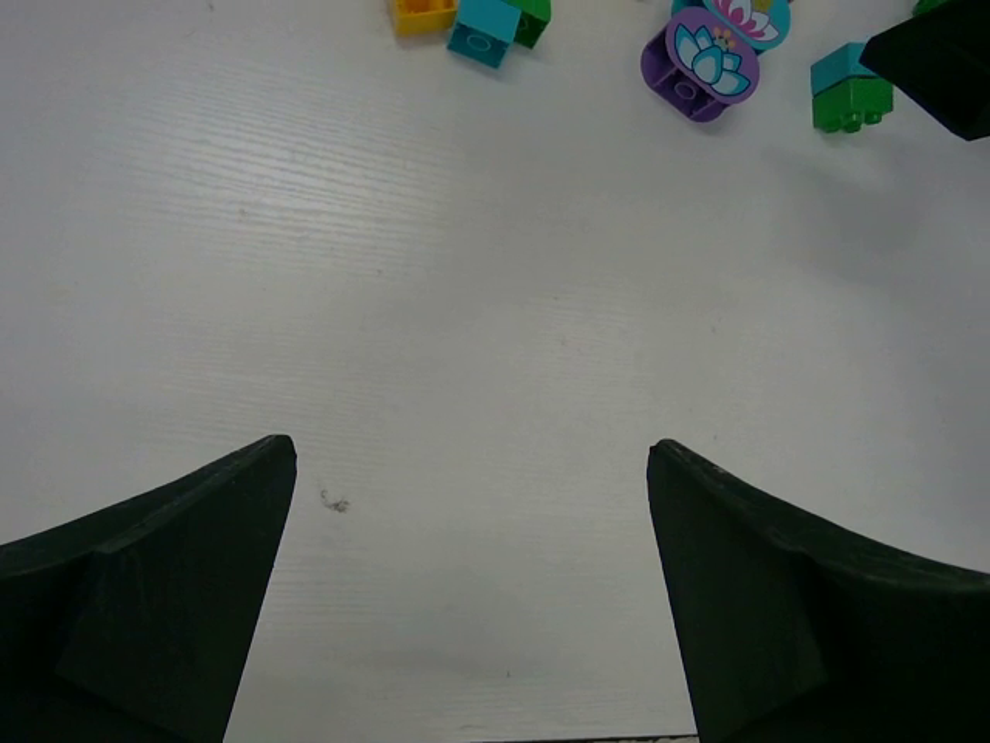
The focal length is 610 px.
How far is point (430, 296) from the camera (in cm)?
33.7
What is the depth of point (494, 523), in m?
0.350
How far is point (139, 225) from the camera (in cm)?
30.3
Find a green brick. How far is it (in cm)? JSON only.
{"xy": [857, 101], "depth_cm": 35.9}
